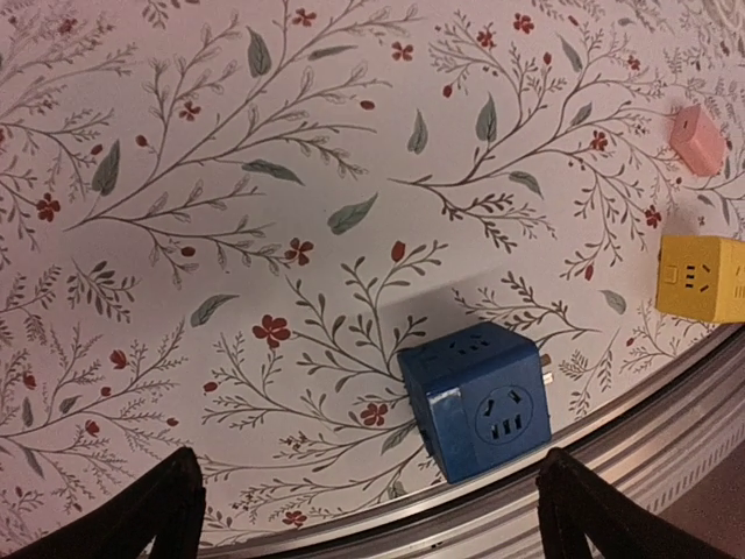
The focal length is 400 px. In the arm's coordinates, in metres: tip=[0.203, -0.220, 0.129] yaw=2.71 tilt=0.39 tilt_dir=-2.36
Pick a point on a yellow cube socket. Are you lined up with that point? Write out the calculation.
Yellow cube socket: at (702, 268)
Spot straight below the gripper: (336, 352)
Offset right in the picture ≈ 0.241 m
Offset up in the picture ≈ 0.050 m
Picture right, in the arm's axes = (cos(yaw), sin(yaw)) = (cos(2.71), sin(2.71)) = (-0.908, 0.418)
Picture up, in the arm's axes = (-sin(yaw), cos(yaw)) = (-0.418, -0.908)
Move = offset right × picture right + offset up × picture up = 0.241 × (-0.908, 0.418) + 0.050 × (-0.418, -0.908) = (-0.240, 0.055) m
Goal = tip + move = (0.203, -0.220) + (-0.240, 0.055) = (-0.037, -0.165) m
Distance to move = √((-0.240)² + 0.055²) = 0.246 m
Lined up (within 0.02 m)? 0.246 ≥ 0.02, so no
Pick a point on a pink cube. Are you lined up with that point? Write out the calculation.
Pink cube: at (696, 140)
Spot straight below the gripper: (336, 352)
Offset right in the picture ≈ 0.263 m
Offset up in the picture ≈ 0.146 m
Picture right, in the arm's axes = (cos(yaw), sin(yaw)) = (cos(2.71), sin(2.71)) = (-0.908, 0.418)
Picture up, in the arm's axes = (-sin(yaw), cos(yaw)) = (-0.418, -0.908)
Move = offset right × picture right + offset up × picture up = 0.263 × (-0.908, 0.418) + 0.146 × (-0.418, -0.908) = (-0.300, -0.023) m
Goal = tip + move = (0.203, -0.220) + (-0.300, -0.023) = (-0.097, -0.243) m
Distance to move = √((-0.300)² + (-0.023)²) = 0.301 m
Lined up (within 0.02 m)? 0.301 ≥ 0.02, so no
